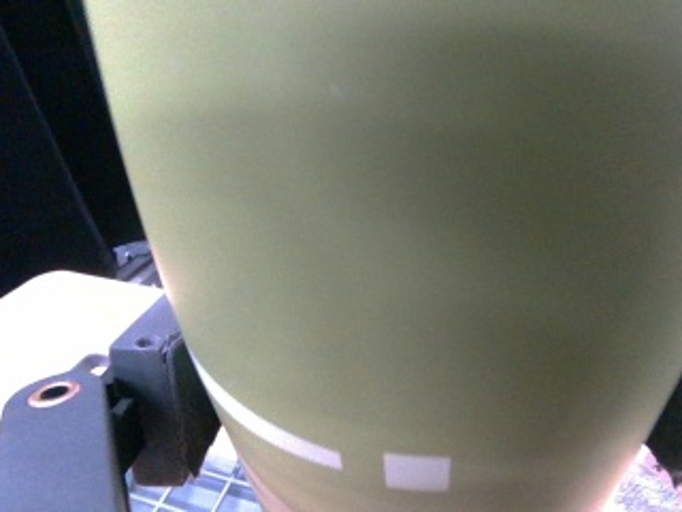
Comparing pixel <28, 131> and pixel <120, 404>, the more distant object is pixel <28, 131>.
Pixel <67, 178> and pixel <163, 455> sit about 135.3 cm from each other.
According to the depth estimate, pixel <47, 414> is 6.3 cm from the camera.
